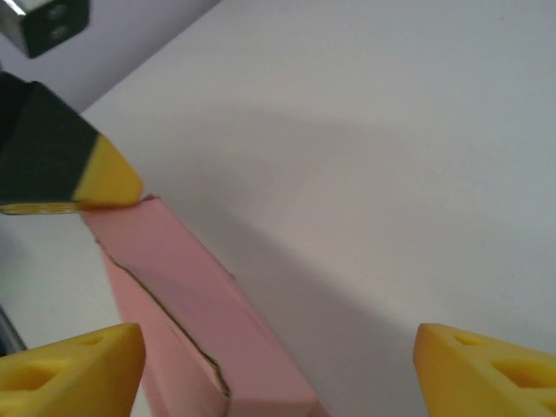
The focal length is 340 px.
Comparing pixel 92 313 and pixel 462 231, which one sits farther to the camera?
pixel 92 313

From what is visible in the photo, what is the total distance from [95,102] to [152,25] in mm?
198

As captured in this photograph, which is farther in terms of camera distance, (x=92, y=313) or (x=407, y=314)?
(x=92, y=313)

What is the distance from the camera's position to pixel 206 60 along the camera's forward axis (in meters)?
0.562

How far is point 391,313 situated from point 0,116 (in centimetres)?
22.1

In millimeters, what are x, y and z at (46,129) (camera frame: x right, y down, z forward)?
(-106, -36, 153)

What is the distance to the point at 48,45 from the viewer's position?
18.1 cm

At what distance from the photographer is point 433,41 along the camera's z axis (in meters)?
0.372

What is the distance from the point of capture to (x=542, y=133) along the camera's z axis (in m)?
0.249

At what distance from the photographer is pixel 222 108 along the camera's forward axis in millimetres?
438

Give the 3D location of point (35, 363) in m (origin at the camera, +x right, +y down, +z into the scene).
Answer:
(-0.051, 0.032, 0.070)

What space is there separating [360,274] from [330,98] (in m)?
0.217

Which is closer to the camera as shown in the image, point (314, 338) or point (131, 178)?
point (131, 178)

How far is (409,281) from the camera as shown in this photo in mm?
214

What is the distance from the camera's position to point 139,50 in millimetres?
686

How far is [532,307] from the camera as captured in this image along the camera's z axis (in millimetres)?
182

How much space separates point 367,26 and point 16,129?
428mm
